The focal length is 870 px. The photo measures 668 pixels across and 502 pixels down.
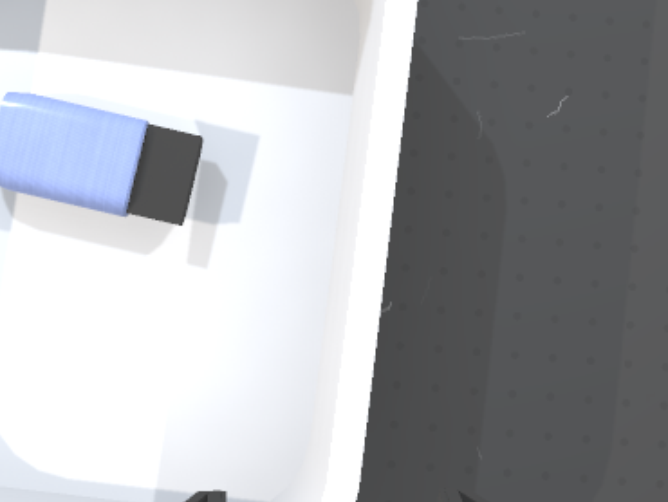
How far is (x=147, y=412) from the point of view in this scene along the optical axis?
0.765 ft

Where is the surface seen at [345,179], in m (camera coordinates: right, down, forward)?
(0.003, -0.019, 0.230)

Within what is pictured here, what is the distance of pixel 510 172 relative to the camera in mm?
247

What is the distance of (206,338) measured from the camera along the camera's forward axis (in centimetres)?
23.5

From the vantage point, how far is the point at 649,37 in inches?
9.91

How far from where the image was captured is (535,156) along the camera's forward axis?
24.8cm

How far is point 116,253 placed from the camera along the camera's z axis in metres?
0.23

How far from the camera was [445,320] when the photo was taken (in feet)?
0.80

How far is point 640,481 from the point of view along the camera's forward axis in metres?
0.25
